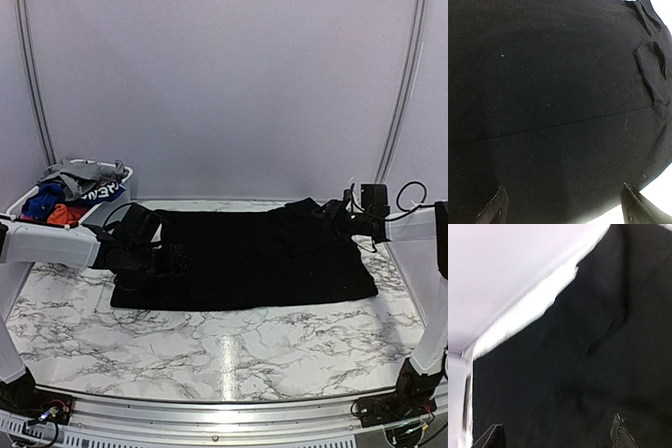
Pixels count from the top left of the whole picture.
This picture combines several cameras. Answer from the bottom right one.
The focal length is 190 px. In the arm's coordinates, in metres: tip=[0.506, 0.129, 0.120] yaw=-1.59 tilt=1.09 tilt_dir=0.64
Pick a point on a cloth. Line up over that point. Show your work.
Cloth: at (611, 346)
Going straight down, the gripper lands at: (637, 414)
Offset right in the picture ≈ -0.026 m
Offset up in the picture ≈ 0.076 m
Picture right, in the arm's axes = (cos(yaw), sin(yaw)) = (cos(-1.59), sin(-1.59)) = (-0.019, -1.000)
Picture up, in the arm's axes = (-sin(yaw), cos(yaw)) = (1.000, -0.019)
Move = offset right × picture right + offset up × picture up = -0.026 × (-0.019, -1.000) + 0.076 × (1.000, -0.019) = (0.076, 0.025) m
Goal = tip + move = (0.506, 0.129) + (0.076, 0.025) = (0.582, 0.154) m
Distance to move = √(0.076² + 0.025²) = 0.080 m
Already lined up (within 0.02 m)? 0.080 ≥ 0.02, so no
